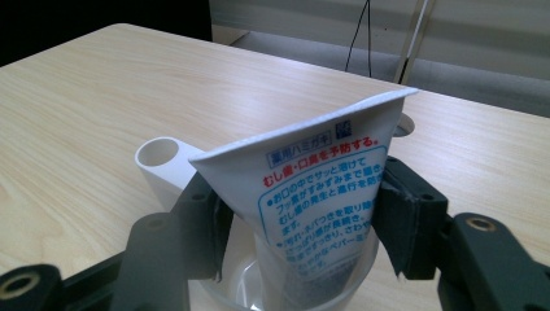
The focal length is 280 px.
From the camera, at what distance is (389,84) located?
0.36 meters

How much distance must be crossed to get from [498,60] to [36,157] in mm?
1590

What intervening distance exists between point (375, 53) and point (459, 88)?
18.61 inches

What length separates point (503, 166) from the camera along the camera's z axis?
0.26m

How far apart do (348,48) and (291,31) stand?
0.32 metres

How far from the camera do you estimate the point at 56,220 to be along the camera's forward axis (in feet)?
0.74

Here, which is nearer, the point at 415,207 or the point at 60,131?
the point at 415,207

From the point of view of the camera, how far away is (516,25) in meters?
1.11

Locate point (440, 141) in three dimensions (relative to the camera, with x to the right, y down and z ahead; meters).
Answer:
(0.168, -0.013, 0.284)

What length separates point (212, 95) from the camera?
0.35 m

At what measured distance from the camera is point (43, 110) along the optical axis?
34.1 centimetres

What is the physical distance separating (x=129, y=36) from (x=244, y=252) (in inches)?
18.93

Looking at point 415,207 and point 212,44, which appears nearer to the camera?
point 415,207

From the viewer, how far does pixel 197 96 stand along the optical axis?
1.163 ft

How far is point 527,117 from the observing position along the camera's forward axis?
30.9cm

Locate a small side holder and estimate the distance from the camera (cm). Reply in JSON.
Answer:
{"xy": [158, 156], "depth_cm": 14.1}

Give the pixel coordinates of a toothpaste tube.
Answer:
(317, 207)

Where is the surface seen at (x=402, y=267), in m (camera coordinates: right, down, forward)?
(0.034, 0.030, 0.074)

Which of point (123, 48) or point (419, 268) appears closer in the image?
point (419, 268)
